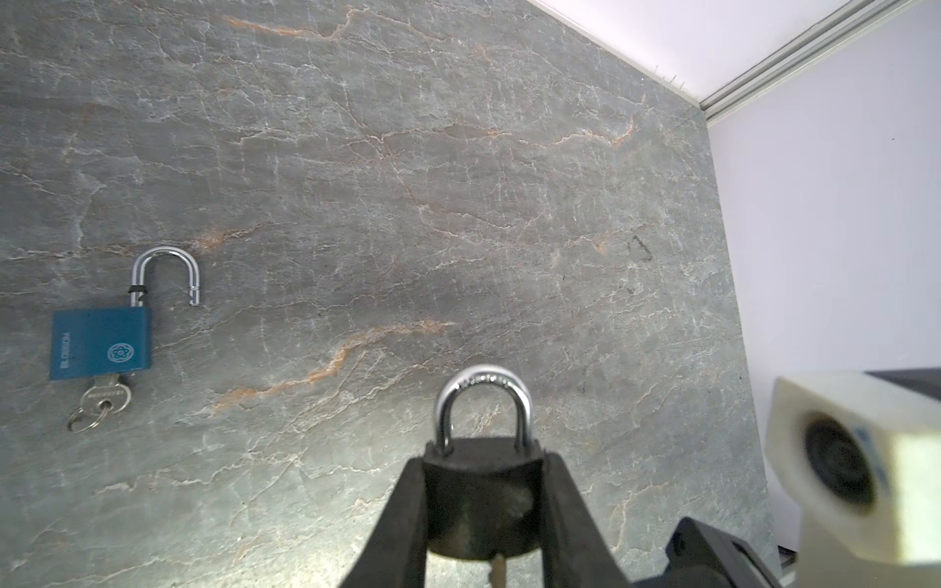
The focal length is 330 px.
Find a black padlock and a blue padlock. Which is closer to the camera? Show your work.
Black padlock: pixel (485, 472), depth ≈ 8.3 cm
Blue padlock: pixel (99, 337), depth ≈ 18.3 cm
Comparison: 8.3 < 18.3
Answer: black padlock
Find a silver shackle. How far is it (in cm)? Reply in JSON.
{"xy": [478, 374], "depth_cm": 8.4}
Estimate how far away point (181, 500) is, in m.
0.195
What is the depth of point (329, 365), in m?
0.244
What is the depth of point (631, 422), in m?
0.375
